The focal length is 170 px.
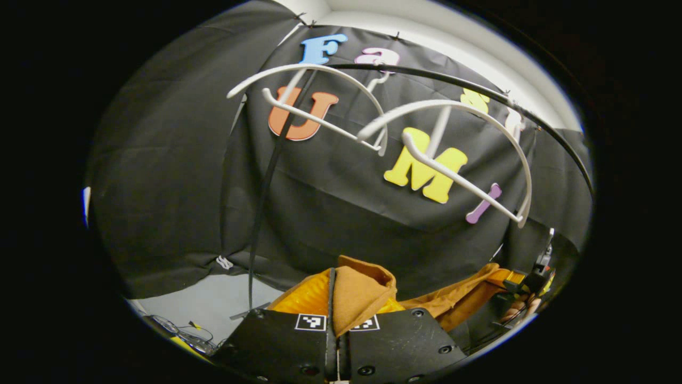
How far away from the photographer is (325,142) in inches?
23.34

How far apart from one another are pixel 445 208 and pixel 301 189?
23.55 inches

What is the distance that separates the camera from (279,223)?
2.308 ft

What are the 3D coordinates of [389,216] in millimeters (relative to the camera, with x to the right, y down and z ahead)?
(192, 103, 634)

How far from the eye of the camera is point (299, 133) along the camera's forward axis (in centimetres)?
59.4

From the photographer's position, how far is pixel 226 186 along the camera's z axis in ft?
2.210

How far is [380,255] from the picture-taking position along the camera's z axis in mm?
690

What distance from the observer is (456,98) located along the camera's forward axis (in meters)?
0.474

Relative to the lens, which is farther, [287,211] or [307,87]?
[287,211]

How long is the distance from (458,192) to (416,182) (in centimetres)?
20.6

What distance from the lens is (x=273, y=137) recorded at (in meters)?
0.612

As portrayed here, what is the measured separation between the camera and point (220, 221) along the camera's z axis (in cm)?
66.8

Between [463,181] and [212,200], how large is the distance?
847 mm

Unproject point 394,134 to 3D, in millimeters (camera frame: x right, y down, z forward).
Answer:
(197, -247, 565)

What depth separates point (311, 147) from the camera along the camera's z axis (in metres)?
0.601

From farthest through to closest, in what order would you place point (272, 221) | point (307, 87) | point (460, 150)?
point (272, 221), point (460, 150), point (307, 87)

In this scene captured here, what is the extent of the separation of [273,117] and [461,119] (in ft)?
2.591

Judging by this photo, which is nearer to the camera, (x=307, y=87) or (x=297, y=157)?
(x=307, y=87)

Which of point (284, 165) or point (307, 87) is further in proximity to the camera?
point (284, 165)

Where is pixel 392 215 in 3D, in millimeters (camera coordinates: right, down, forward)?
(205, 96, 631)

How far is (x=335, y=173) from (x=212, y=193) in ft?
1.850

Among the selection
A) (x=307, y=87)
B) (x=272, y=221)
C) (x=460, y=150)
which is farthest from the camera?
(x=272, y=221)

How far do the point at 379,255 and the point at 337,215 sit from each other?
0.282 metres
